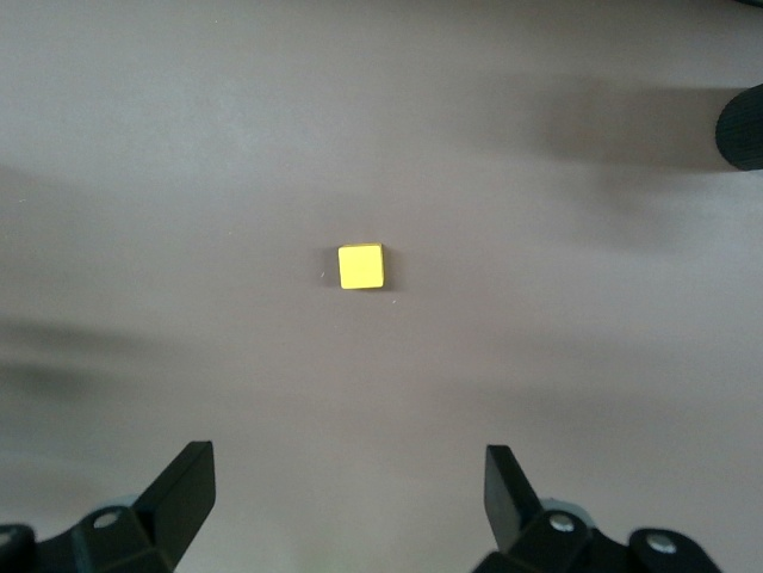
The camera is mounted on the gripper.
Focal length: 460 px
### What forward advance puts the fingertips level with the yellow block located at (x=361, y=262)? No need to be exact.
Around 39 cm.

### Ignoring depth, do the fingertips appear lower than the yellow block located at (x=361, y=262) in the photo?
Yes.

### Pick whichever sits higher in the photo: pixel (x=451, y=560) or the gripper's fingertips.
The gripper's fingertips.

